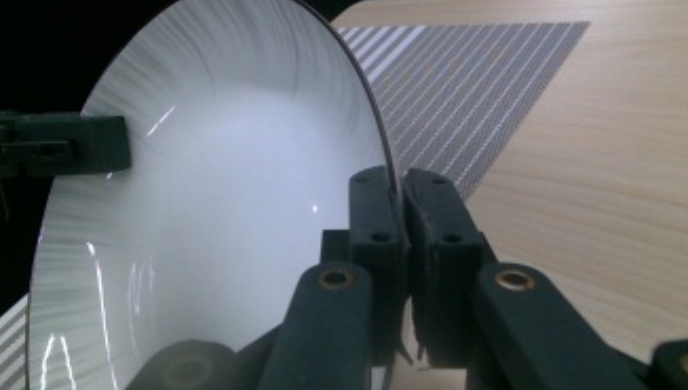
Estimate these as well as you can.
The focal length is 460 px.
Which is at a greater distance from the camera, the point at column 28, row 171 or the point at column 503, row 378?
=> the point at column 28, row 171
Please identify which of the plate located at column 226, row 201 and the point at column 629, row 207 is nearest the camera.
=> the plate located at column 226, row 201
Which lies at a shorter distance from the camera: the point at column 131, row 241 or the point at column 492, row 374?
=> the point at column 492, row 374
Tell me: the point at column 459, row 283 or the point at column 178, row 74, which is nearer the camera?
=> the point at column 459, row 283
